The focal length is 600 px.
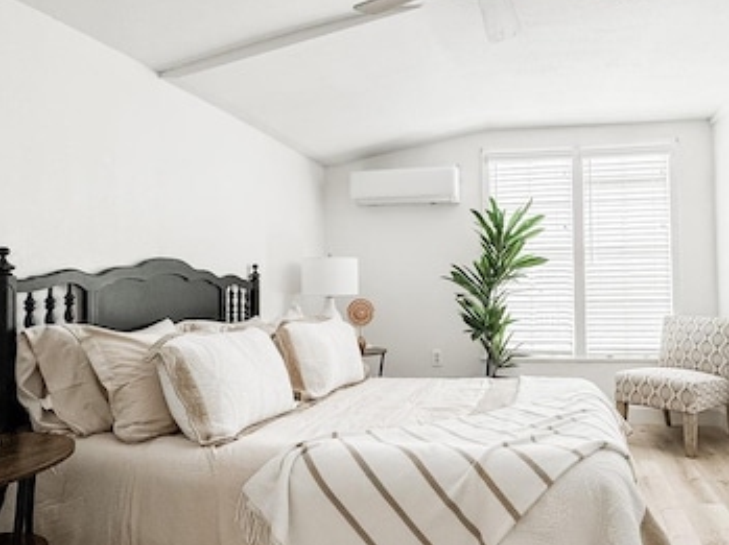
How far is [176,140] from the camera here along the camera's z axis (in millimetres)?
3546

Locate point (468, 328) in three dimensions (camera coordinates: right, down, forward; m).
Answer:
(0.91, 0.48, 5.02)

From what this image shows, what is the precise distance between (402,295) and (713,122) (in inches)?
116

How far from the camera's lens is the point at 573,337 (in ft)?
15.9

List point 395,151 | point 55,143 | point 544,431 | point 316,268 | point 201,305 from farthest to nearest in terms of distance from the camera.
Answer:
point 395,151, point 316,268, point 201,305, point 55,143, point 544,431

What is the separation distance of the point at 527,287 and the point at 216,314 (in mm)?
2567

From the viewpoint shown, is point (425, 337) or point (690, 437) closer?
point (690, 437)

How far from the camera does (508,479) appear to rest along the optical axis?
5.90 ft

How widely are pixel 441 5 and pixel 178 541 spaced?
253cm

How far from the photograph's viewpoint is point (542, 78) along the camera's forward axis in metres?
3.80

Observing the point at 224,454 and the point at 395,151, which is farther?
the point at 395,151

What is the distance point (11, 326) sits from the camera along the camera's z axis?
2518 millimetres

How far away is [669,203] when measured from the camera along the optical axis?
15.2ft

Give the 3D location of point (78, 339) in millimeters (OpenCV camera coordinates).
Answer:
(-1058, 256, 2512)

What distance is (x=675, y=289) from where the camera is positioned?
4.58 metres

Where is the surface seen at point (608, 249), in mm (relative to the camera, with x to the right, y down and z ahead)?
(2063, -193, 4783)

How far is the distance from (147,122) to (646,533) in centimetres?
297

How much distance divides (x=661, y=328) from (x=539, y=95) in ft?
7.05

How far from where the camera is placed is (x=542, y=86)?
13.0 ft

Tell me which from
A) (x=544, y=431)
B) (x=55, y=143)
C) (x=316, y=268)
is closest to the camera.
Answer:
(x=544, y=431)

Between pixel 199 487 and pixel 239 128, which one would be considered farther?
pixel 239 128

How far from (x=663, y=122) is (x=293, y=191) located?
3068mm

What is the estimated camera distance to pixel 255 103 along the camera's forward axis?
394cm
